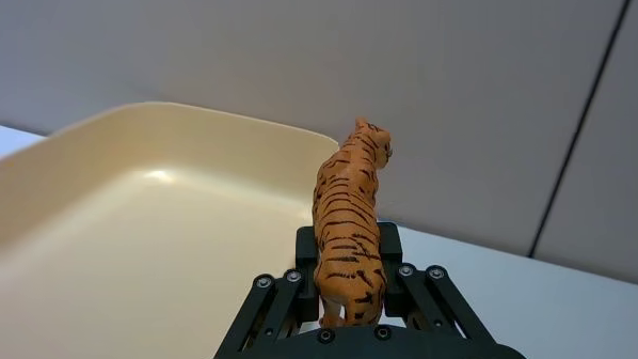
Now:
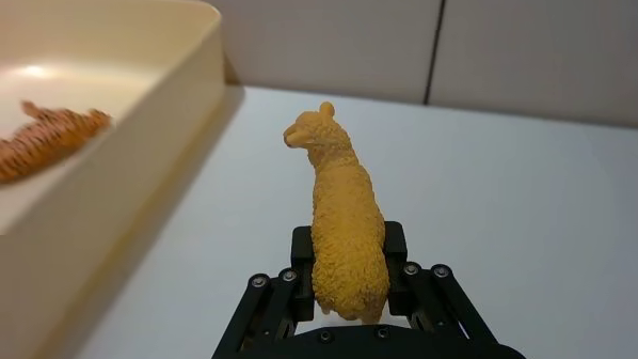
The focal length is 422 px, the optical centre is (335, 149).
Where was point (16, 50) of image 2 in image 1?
[146, 154]
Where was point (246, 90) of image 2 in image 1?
hidden
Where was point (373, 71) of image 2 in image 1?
[482, 216]
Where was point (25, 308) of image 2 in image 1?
out of view
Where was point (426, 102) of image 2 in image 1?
[531, 255]
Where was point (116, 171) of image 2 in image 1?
hidden
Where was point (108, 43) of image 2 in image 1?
[229, 158]
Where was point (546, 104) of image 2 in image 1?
out of view
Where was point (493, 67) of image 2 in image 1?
[609, 231]
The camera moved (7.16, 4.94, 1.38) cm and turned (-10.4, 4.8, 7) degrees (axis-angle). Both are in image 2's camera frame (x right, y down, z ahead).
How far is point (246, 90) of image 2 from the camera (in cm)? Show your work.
Match in image 1: hidden, so can't triangulate
Depth by eye ≈ 41.3 cm
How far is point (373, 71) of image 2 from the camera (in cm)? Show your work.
Match in image 1: (482, 216)
Lens distortion: small
Without the rotation = (482, 216) rotated by (10.4, -4.8, -7) degrees = (445, 123)
Disparity in x = 445 - 373 = 72 px
Pixels from centre = 445 - 335 = 110 px
Depth = (focal length * move right - pixels from centre * move ahead) / disparity = (422 * 7.16 - 110 * 1.38) / 72 = (3021.52 - 151.8) / 72 = 2869.72 / 72 = 39.9 cm
